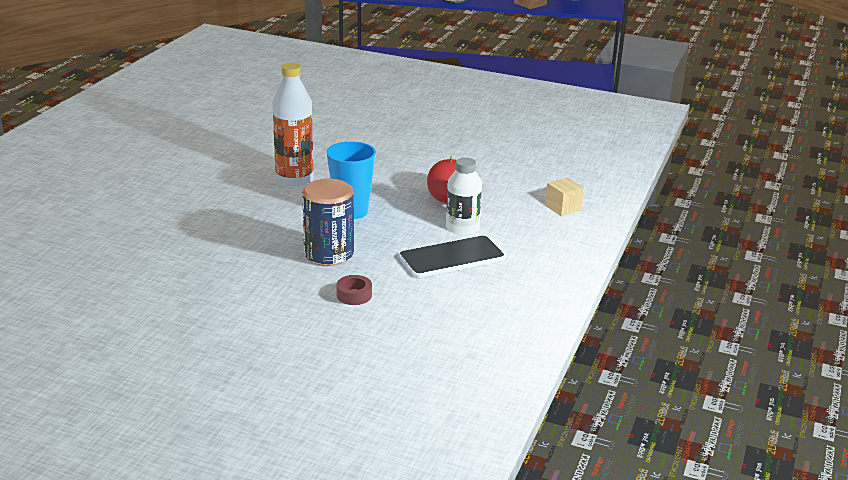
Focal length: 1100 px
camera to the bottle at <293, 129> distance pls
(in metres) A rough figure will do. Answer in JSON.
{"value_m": 1.8}
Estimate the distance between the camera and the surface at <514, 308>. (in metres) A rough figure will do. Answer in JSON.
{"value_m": 1.5}
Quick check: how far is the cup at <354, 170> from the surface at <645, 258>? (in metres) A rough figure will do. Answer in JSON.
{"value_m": 1.4}
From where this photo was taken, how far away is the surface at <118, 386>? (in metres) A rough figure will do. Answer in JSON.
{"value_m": 1.4}
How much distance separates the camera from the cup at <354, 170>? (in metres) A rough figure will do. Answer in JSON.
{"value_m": 1.7}
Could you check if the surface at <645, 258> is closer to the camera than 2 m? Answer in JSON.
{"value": false}
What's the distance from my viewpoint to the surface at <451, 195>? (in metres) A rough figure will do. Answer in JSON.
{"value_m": 1.7}
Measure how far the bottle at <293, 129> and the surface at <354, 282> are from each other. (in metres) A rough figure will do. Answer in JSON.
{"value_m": 0.3}
